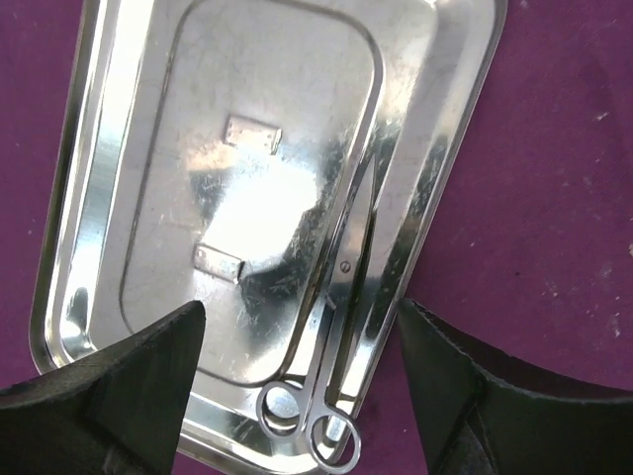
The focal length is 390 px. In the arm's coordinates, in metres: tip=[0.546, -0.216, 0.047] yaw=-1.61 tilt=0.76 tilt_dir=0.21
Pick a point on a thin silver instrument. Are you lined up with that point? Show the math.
Thin silver instrument: at (343, 272)
Going straight down, the gripper lands at: (315, 290)
Gap right in the picture ≈ 0.013 m
Gap up in the picture ≈ 0.010 m
Picture right, in the arm's axes = (cos(yaw), sin(yaw)) = (cos(-1.61), sin(-1.61)) = (-0.039, -0.999)
Picture up, in the arm's axes = (-sin(yaw), cos(yaw)) = (0.999, -0.039)
Move = gap right × picture right + gap up × picture up = 0.013 × (-0.039, -0.999) + 0.010 × (0.999, -0.039) = (0.009, -0.013) m
Goal = tip + move = (0.546, -0.216) + (0.009, -0.013) = (0.555, -0.229) m
Length of the move = √(0.009² + (-0.013)²) = 0.016 m
Lined up (within 0.02 m)? 0.016 < 0.02, so yes
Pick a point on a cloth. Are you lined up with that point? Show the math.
Cloth: at (526, 262)
Going straight down, the gripper lands at: (315, 290)
Gap right in the picture ≈ 0.086 m
Gap up in the picture ≈ 0.016 m
Picture right, in the arm's axes = (cos(yaw), sin(yaw)) = (cos(-1.61), sin(-1.61)) = (-0.039, -0.999)
Picture up, in the arm's axes = (-sin(yaw), cos(yaw)) = (0.999, -0.039)
Move = gap right × picture right + gap up × picture up = 0.086 × (-0.039, -0.999) + 0.016 × (0.999, -0.039) = (0.013, -0.087) m
Goal = tip + move = (0.546, -0.216) + (0.013, -0.087) = (0.559, -0.303) m
Length of the move = √(0.013² + (-0.087)²) = 0.088 m
Lined up (within 0.02 m)? 0.088 ≥ 0.02, so no
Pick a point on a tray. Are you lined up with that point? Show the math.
Tray: at (225, 118)
Going straight down, the gripper lands at: (315, 290)
Gap right in the picture ≈ -0.040 m
Gap up in the picture ≈ 0.075 m
Picture right, in the arm's axes = (cos(yaw), sin(yaw)) = (cos(-1.61), sin(-1.61)) = (-0.039, -0.999)
Picture up, in the arm's axes = (-sin(yaw), cos(yaw)) = (0.999, -0.039)
Move = gap right × picture right + gap up × picture up = -0.040 × (-0.039, -0.999) + 0.075 × (0.999, -0.039) = (0.076, 0.037) m
Goal = tip + move = (0.546, -0.216) + (0.076, 0.037) = (0.622, -0.179) m
Length of the move = √(0.076² + 0.037²) = 0.085 m
Lined up (within 0.02 m)? 0.085 ≥ 0.02, so no
